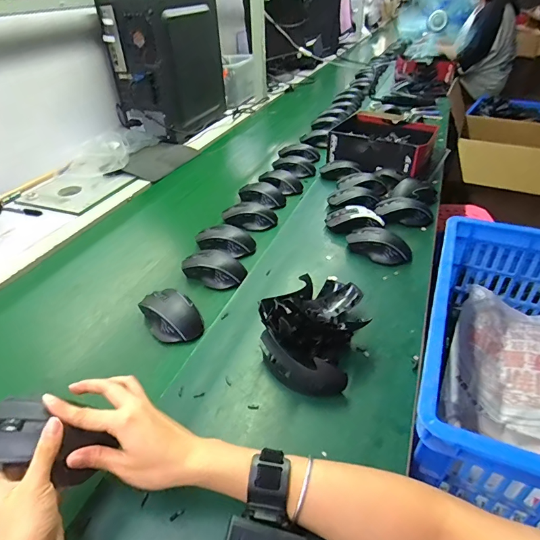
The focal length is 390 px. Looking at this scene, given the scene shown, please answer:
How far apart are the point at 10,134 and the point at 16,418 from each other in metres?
0.812

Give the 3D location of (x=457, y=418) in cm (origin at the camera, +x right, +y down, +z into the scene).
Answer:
(28.8, 22.7, 59.6)

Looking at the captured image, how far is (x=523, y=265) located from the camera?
2.329ft

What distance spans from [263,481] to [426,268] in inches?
19.84

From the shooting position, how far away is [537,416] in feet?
1.968

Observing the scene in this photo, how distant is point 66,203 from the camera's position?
2.997ft

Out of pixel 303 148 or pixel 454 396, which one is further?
pixel 303 148

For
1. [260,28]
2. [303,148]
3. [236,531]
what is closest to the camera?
[236,531]

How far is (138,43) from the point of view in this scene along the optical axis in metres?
1.053

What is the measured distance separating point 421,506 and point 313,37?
2.239 m

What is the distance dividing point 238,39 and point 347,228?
1487 millimetres

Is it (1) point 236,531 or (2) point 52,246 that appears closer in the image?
(1) point 236,531

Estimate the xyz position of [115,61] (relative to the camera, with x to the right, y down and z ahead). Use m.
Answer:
(-0.442, -0.596, 1.109)

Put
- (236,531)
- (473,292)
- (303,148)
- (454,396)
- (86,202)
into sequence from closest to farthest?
(236,531)
(454,396)
(473,292)
(86,202)
(303,148)

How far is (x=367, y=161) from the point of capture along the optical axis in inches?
40.02

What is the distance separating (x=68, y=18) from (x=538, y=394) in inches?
51.42

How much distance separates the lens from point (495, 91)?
88.85 inches

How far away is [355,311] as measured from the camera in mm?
590

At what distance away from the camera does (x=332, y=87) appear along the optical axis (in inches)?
89.04

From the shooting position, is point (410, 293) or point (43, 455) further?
point (410, 293)

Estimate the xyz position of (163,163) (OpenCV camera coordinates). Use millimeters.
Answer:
(-307, -307, 1117)

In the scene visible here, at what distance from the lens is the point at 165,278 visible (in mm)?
683

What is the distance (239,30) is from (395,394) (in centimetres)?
183.0
